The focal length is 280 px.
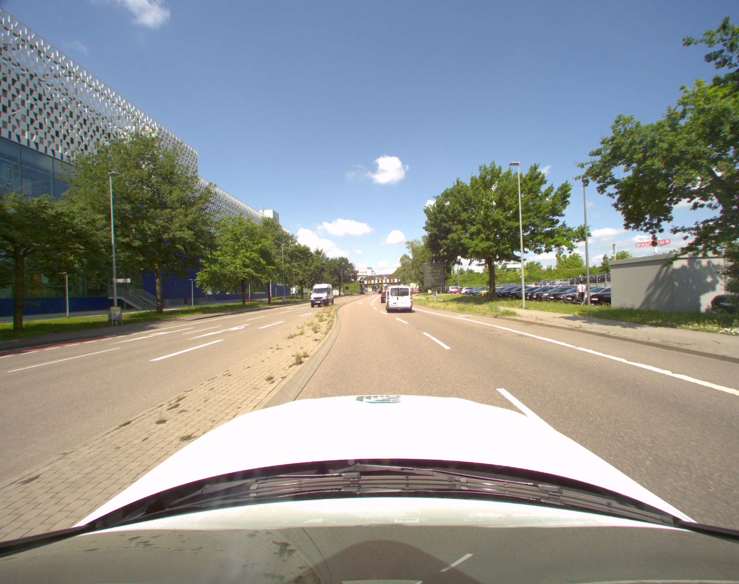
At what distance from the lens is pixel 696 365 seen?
536 centimetres

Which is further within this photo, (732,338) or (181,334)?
(181,334)

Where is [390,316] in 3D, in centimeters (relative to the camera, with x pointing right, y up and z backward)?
(98, -161, -1694)

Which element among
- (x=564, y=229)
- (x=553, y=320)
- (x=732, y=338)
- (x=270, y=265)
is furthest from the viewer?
(x=270, y=265)

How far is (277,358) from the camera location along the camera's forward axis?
18.5 feet

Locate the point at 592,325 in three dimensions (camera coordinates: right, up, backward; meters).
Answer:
(8.31, -1.31, -10.58)

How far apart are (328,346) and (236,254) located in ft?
125

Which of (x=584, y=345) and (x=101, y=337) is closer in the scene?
(x=584, y=345)

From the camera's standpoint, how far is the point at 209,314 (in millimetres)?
26930

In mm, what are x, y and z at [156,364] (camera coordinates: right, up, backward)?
(-5473, -1826, -6922)

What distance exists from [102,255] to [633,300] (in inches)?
1322

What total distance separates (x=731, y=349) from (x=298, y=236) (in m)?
53.4

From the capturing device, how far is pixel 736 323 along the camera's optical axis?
26.4 ft

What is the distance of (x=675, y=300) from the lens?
12.6 m

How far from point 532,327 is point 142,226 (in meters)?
29.1

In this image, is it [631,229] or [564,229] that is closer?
[631,229]

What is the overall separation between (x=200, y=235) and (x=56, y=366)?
2266cm

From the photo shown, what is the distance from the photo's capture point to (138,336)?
13.8 meters

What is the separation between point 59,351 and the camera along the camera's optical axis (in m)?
10.2

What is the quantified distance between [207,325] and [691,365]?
20483 millimetres

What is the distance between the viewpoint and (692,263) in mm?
12508

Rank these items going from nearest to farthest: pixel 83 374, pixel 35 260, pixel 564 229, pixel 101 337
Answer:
1. pixel 83 374
2. pixel 101 337
3. pixel 35 260
4. pixel 564 229

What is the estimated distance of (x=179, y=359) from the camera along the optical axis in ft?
23.6
